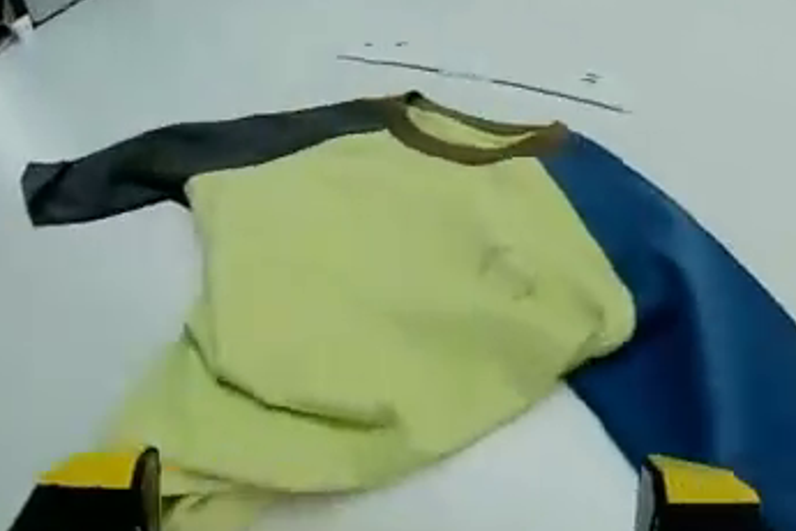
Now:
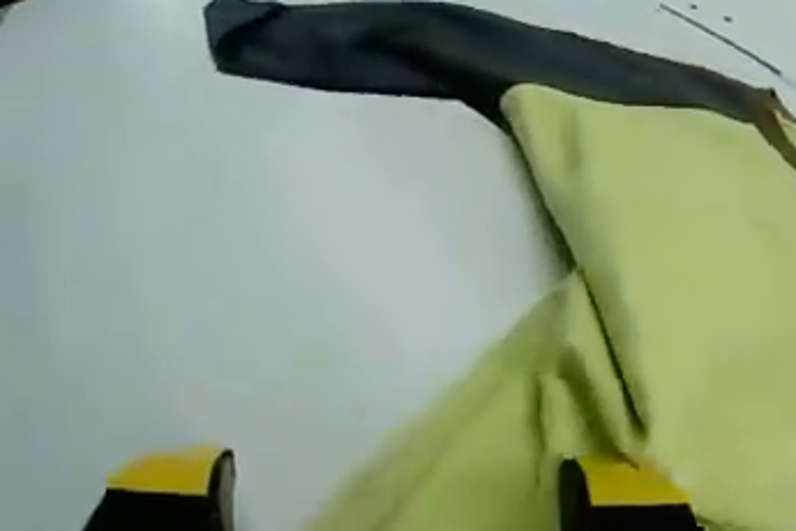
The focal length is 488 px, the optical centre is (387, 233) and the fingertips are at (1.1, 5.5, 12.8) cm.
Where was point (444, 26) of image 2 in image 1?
[167, 145]
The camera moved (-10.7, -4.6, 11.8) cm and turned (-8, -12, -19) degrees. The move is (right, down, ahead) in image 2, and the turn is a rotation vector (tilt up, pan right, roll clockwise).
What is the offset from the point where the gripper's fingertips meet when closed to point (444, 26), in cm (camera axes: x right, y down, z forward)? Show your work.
Same point in image 1: (167, 145)
Lens distortion: too large to triangulate
Depth ~ 30.5 cm
Right of the camera ~ 3.8 cm
Down from the camera ~ -13.9 cm
Offset = (right, down, depth) - fingertips = (3.8, -13.9, 30.5) - (1.1, 5.5, 12.8) = (2.7, -19.4, 17.7) cm
Between the fingers? no
